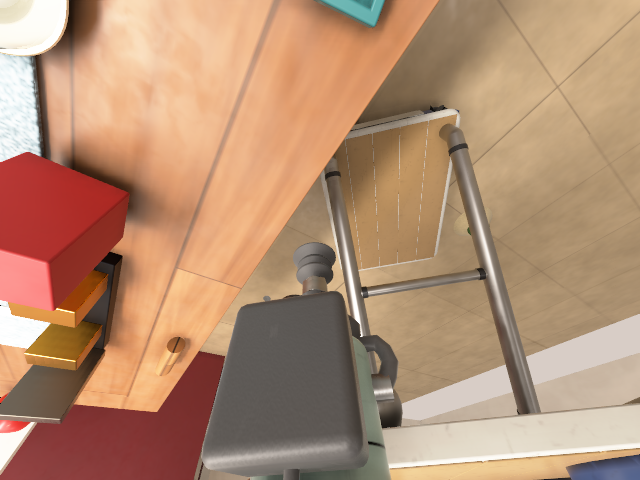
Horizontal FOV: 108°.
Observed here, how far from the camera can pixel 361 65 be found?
0.193m

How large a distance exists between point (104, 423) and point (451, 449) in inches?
89.81

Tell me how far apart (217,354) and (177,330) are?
205.8 cm

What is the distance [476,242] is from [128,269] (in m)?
0.850

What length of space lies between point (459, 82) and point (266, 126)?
95.6cm

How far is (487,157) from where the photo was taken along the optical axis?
1034mm

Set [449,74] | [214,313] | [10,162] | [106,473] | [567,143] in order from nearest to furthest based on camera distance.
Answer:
[10,162] < [214,313] < [449,74] < [567,143] < [106,473]

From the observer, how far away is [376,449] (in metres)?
0.062

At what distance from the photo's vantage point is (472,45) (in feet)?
2.548

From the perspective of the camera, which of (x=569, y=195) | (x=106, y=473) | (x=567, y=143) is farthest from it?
(x=106, y=473)

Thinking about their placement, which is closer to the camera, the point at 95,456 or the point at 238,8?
the point at 238,8

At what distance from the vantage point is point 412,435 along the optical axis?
20.1 cm

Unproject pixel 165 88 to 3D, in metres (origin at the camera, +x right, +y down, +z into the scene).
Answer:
(-0.132, -0.129, 0.198)

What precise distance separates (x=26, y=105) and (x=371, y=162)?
83.4 centimetres

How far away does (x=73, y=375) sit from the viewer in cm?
40.3

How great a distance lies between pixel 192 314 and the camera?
1.375 feet

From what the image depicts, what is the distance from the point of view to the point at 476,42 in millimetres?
772

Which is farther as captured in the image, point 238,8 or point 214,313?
point 214,313

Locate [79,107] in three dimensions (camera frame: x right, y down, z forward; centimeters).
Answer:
(-21.2, -11.7, 20.4)

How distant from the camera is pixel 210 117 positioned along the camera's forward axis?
214 millimetres

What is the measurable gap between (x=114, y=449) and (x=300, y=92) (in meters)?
2.338

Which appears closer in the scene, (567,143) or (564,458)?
(564,458)

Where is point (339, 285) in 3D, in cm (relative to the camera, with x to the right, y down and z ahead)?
(13.3, 31.0, 158.2)
